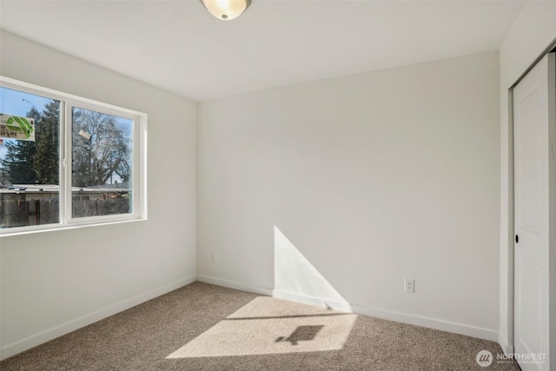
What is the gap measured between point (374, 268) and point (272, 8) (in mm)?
2527

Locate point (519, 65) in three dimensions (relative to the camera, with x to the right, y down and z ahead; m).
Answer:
(1.70, -0.84, 2.02)

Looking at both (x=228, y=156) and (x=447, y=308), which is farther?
(x=228, y=156)

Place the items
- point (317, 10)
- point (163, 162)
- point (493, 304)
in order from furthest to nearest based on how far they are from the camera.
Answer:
point (163, 162)
point (493, 304)
point (317, 10)

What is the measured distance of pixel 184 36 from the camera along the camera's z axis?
2336 millimetres

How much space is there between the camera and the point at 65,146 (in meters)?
2.75

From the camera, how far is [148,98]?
11.3 feet

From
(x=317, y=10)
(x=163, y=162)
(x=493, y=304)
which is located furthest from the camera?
(x=163, y=162)

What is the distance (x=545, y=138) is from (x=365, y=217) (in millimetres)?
1574

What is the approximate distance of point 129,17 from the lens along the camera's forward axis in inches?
81.7

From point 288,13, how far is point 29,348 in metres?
3.35

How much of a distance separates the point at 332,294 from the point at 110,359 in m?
2.14

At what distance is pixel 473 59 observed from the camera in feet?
8.41

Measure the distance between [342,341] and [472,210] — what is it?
5.37 feet

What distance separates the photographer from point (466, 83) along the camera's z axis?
2590 mm

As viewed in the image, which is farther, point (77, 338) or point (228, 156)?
point (228, 156)

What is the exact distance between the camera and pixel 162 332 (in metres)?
2.66

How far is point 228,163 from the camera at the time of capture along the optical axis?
3.88 meters

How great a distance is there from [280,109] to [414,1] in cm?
185

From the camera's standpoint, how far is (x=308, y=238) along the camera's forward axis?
10.9ft

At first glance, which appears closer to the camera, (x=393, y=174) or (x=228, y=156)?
(x=393, y=174)

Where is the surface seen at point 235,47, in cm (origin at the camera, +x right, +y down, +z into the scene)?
(-37, -121, 252)

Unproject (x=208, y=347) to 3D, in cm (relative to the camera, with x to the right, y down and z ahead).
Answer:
(-59, 136, 241)
